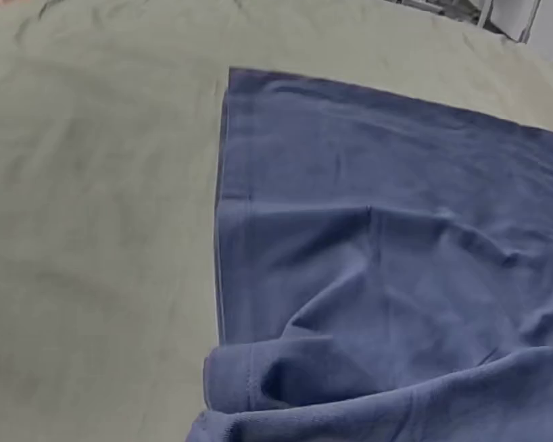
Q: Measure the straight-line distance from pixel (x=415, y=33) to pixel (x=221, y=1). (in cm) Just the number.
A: 34.6
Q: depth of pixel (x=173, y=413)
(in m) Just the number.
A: 0.144
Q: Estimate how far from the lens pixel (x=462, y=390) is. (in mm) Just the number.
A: 154
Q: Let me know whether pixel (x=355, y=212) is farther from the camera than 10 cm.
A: Yes
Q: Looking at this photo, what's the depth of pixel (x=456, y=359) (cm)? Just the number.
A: 17.3
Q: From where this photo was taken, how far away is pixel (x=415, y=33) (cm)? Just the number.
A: 63.7
